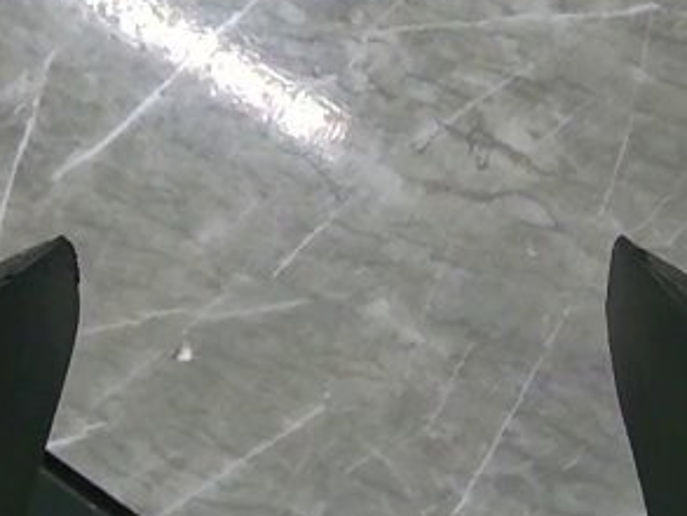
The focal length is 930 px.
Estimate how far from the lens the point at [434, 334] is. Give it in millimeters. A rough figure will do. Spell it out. Three hundred twenty-three millimetres
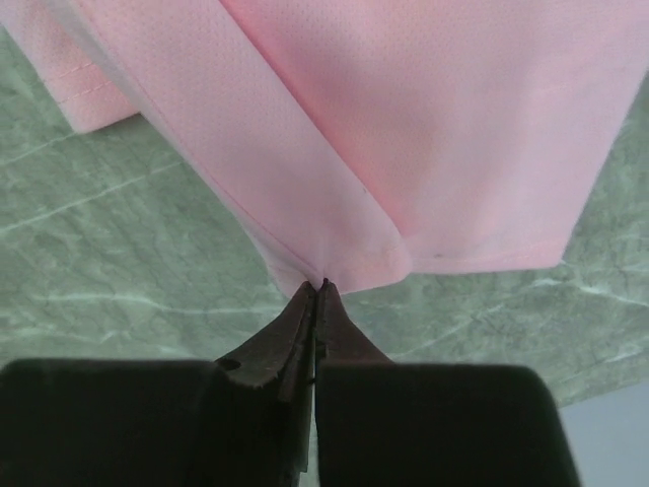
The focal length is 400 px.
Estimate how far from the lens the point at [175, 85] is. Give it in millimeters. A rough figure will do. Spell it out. One hundred millimetres
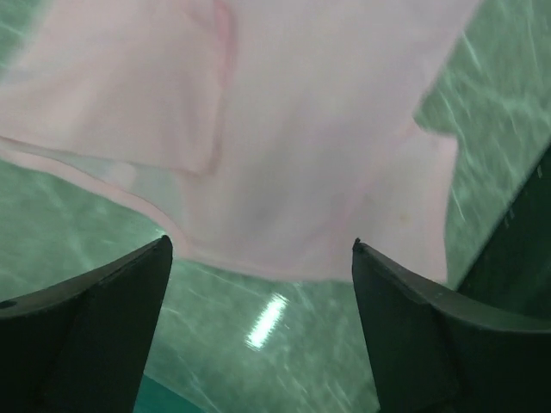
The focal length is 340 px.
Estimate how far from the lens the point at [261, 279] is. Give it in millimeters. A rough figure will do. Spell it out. Three hundred twenty-five millimetres
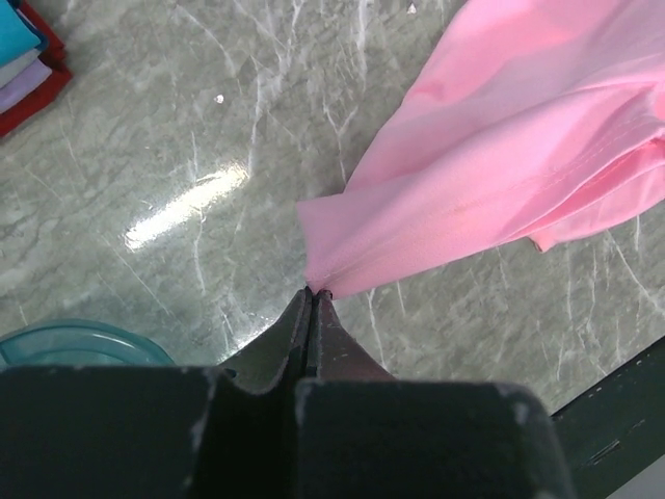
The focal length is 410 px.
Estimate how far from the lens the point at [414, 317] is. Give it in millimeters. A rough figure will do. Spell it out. Three hundred seventy-nine millimetres
